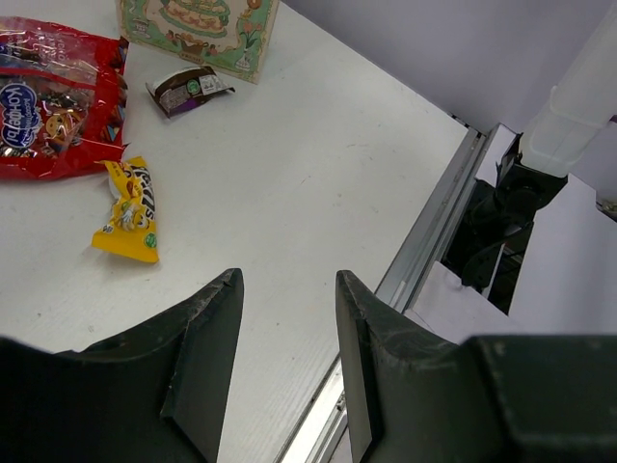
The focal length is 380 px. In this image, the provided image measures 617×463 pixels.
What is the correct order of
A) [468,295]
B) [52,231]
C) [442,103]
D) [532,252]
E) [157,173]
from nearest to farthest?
1. [52,231]
2. [157,173]
3. [468,295]
4. [532,252]
5. [442,103]

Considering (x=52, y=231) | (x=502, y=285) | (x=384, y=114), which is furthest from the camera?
(x=384, y=114)

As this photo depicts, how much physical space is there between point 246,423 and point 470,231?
0.400m

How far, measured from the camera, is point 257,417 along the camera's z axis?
34.6cm

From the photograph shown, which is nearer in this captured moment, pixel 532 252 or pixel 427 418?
pixel 427 418

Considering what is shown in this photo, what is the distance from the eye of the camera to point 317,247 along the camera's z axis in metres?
0.463

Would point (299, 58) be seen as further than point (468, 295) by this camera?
Yes

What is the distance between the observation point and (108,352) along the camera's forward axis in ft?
0.225

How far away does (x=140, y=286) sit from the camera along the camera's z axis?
374mm

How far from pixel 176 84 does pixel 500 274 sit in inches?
20.35

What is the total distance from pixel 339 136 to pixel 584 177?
50.8cm

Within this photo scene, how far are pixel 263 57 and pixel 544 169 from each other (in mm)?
399

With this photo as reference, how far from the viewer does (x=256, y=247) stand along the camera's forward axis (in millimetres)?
437

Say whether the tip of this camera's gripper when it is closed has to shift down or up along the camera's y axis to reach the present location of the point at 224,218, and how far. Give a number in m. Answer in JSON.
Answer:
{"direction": "up", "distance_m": 0.036}

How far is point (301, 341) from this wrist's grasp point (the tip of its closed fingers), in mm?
263

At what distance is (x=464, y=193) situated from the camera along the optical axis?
597 mm

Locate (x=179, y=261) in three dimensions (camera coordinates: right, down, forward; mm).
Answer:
(-128, 28, 400)

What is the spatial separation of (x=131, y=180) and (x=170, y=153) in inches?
3.14

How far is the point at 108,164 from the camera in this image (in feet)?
1.276

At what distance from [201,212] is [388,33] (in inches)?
21.44

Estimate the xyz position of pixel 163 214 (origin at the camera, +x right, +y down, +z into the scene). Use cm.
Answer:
(-15.4, -2.3, 42.2)

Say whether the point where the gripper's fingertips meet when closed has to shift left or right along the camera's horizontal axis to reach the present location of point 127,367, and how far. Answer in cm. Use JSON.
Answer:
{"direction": "left", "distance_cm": 2.1}

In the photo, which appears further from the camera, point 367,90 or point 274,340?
point 367,90

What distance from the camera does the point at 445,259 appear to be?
20.20 inches

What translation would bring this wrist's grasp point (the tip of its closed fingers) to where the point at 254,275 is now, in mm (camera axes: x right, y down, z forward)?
(-46, 27, 269)

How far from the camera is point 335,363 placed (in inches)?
15.64

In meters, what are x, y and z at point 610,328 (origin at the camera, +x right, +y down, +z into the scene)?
(0.456, 0.137, 0.552)
